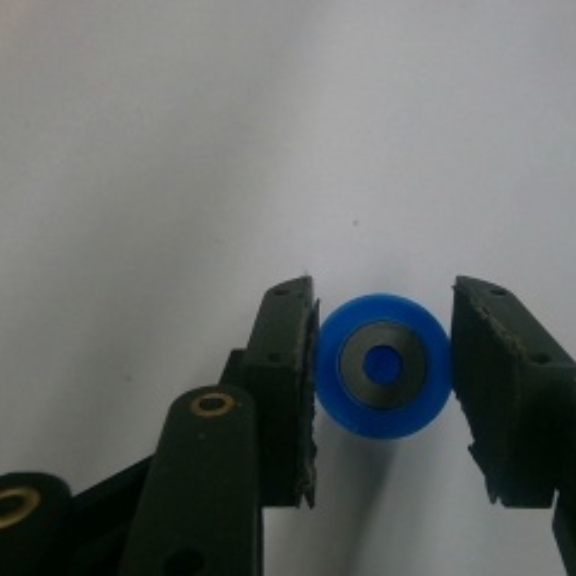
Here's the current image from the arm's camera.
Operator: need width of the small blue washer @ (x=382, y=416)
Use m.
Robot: About 0.022 m across.
